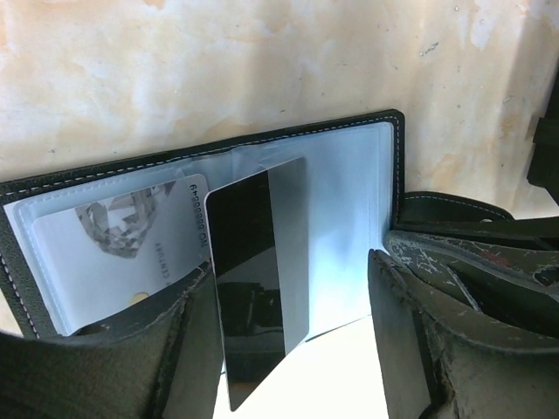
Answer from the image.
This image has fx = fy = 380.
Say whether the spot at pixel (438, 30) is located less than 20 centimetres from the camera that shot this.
Yes
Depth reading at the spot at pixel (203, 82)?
About 13.1 centimetres
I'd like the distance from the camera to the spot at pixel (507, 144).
About 20.1 centimetres
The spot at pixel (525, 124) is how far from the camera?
About 20.2 centimetres
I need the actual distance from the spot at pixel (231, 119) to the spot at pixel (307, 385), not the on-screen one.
About 14.3 centimetres
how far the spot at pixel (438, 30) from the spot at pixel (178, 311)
About 15.6 centimetres
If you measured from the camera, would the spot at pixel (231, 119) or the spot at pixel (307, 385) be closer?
The spot at pixel (231, 119)
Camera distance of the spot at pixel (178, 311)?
About 8.9 centimetres
